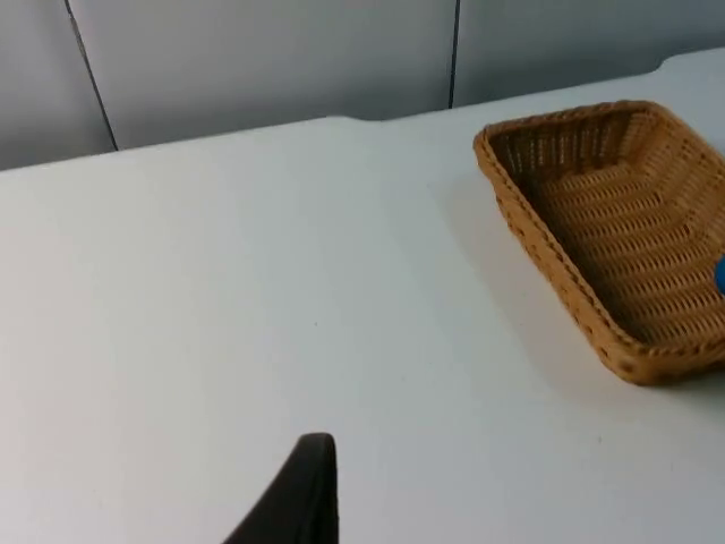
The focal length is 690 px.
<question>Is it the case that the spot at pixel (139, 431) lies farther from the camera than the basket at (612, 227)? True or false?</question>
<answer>false</answer>
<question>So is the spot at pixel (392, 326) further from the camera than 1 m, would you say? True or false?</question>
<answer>false</answer>
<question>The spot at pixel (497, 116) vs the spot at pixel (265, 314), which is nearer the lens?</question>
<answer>Depth-wise, of the spot at pixel (497, 116) and the spot at pixel (265, 314), the nearer is the spot at pixel (265, 314).</answer>
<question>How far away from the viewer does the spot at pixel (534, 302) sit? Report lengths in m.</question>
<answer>The range from the camera to the spot at pixel (534, 302) is 0.568 m.</answer>
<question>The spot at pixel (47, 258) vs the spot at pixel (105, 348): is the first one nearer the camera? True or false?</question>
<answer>false</answer>
